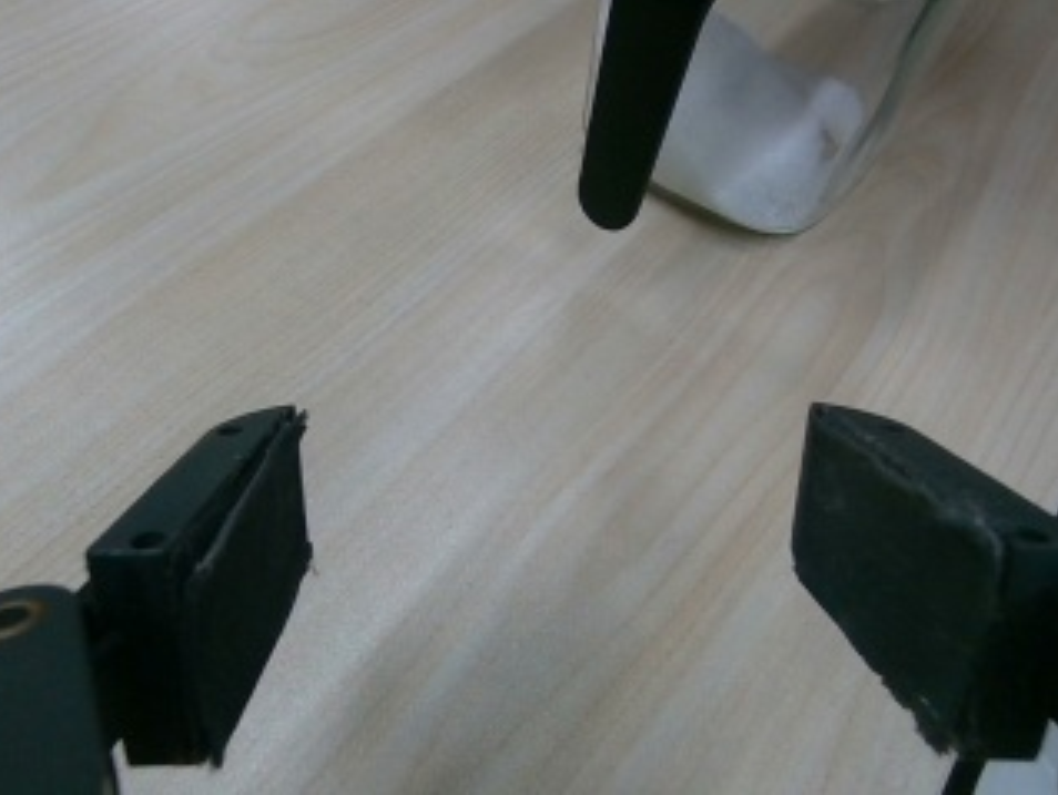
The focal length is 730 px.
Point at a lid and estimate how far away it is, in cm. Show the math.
Position in the image: (630, 98)
Opposite edges: (594, 91), (669, 117)
Apparent size = √((669 − 594)² + (117 − 91)²) = 79 px
True size ≈ 1.6 cm
Depth = focal length × true size ÷ apparent size = 730 × 1.6 ÷ 79 = 14.8 cm
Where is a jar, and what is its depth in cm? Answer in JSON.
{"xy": [770, 111], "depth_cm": 22.2}
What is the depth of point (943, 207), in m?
0.200
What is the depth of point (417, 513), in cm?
14.6
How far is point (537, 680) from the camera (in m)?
0.128
